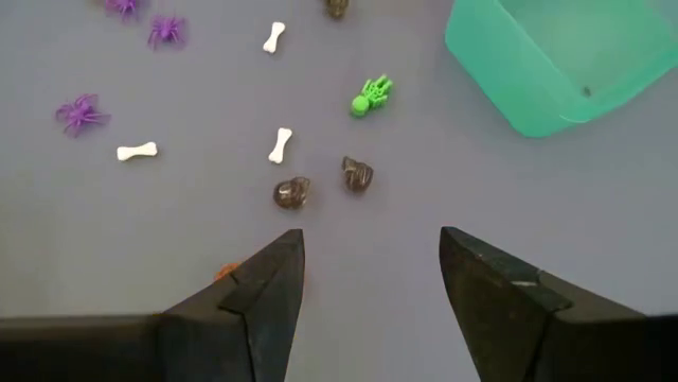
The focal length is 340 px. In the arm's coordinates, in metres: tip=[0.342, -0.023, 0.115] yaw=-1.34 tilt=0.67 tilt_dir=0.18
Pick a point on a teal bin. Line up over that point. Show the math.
Teal bin: pixel (561, 57)
Where the gripper would land: (346, 276)
Error right in the image ≈ 0.169 m
Error up in the image ≈ 0.165 m
Image right, in the arm's axes = (cos(yaw), sin(yaw)) = (cos(-1.34), sin(-1.34)) = (0.229, -0.973)
Image up, in the arm's axes = (-sin(yaw), cos(yaw)) = (0.973, 0.229)
Move = error right × image right + error up × image up = 0.169 × (0.229, -0.973) + 0.165 × (0.973, 0.229) = (0.199, -0.127) m
New position = tip + move = (0.342, -0.023) + (0.199, -0.127) = (0.541, -0.150) m
Length of the move = √(0.199² + (-0.127)²) = 0.236 m
Lined up to begin with (within 0.02 m)? 0.236 ≥ 0.02, so no
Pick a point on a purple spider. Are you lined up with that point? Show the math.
Purple spider: pixel (165, 25)
Where the gripper would land: (346, 276)
Error right in the image ≈ -0.134 m
Error up in the image ≈ 0.179 m
Image right, in the arm's axes = (cos(yaw), sin(yaw)) = (cos(-1.34), sin(-1.34)) = (0.229, -0.973)
Image up, in the arm's axes = (-sin(yaw), cos(yaw)) = (0.973, 0.229)
Move = error right × image right + error up × image up = -0.134 × (0.229, -0.973) + 0.179 × (0.973, 0.229) = (0.143, 0.171) m
New position = tip + move = (0.342, -0.023) + (0.143, 0.171) = (0.485, 0.148) m
Length of the move = √(0.143² + 0.171²) = 0.223 m
Lined up (within 0.02 m)? 0.223 ≥ 0.02, so no
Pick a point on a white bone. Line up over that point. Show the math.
White bone: pixel (283, 132)
Where the gripper would land: (346, 276)
Error right in the image ≈ -0.043 m
Error up in the image ≈ 0.095 m
Image right, in the arm's axes = (cos(yaw), sin(yaw)) = (cos(-1.34), sin(-1.34)) = (0.229, -0.973)
Image up, in the arm's axes = (-sin(yaw), cos(yaw)) = (0.973, 0.229)
Move = error right × image right + error up × image up = -0.043 × (0.229, -0.973) + 0.095 × (0.973, 0.229) = (0.083, 0.064) m
New position = tip + move = (0.342, -0.023) + (0.083, 0.064) = (0.425, 0.041) m
Length of the move = √(0.083² + 0.064²) = 0.105 m
Lined up to begin with (within 0.02 m)? 0.105 ≥ 0.02, so no
